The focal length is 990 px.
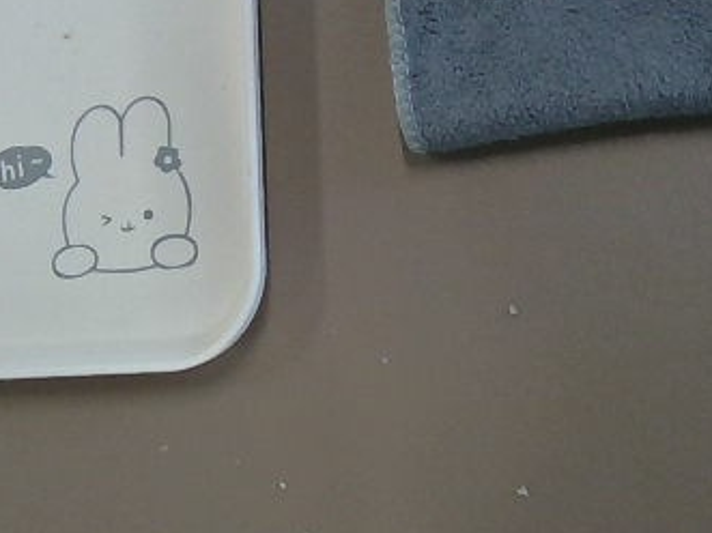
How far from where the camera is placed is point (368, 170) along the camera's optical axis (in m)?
0.330

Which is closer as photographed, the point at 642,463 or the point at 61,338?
the point at 642,463

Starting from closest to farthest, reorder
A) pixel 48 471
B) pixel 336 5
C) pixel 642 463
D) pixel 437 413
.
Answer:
pixel 642 463 < pixel 437 413 < pixel 336 5 < pixel 48 471

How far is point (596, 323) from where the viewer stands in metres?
0.301

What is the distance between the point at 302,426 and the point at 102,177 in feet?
0.390

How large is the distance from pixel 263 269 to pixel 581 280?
0.105 m

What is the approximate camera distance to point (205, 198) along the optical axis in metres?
0.348

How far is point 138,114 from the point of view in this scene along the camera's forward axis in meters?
0.361

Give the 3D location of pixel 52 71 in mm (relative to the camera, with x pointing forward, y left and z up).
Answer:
(377, 114, 73)

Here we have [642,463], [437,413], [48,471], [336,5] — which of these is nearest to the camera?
[642,463]

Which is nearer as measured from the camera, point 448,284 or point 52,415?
point 448,284

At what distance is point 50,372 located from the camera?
0.355m

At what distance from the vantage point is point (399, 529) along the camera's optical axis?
0.316m

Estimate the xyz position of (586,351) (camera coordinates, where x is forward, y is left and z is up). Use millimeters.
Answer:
(301, -70, -26)

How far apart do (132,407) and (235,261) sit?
0.214ft

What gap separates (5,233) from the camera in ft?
1.236

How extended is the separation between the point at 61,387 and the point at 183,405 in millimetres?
51

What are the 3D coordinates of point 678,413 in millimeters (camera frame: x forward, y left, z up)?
(290, -94, -43)

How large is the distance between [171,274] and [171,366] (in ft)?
0.111

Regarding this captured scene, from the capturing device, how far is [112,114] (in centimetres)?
36.5

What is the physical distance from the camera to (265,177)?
13.53 inches

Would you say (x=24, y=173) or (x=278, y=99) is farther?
(x=24, y=173)
